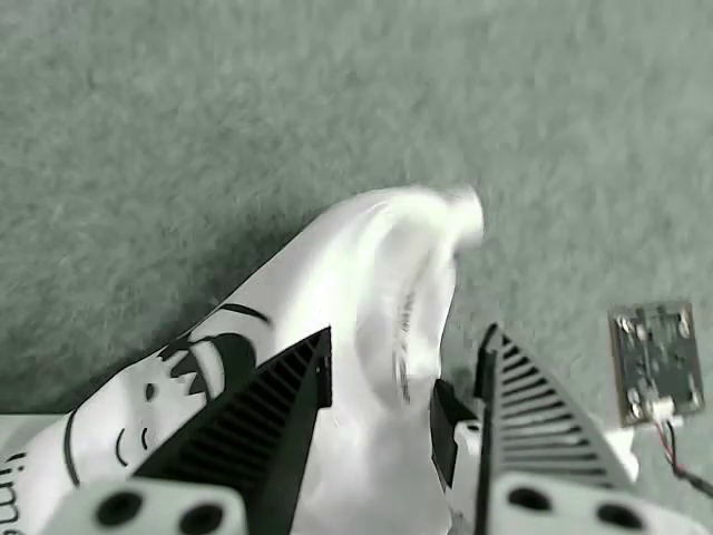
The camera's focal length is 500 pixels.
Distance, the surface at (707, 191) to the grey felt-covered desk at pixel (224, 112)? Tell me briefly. 34.2 cm or so.
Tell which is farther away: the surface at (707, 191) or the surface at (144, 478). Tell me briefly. It would be the surface at (707, 191).
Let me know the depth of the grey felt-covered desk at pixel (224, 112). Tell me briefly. 32.9 cm, roughly.
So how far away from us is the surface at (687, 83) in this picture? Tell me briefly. 37.8 cm, roughly.
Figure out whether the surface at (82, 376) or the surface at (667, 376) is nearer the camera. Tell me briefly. That would be the surface at (82, 376).
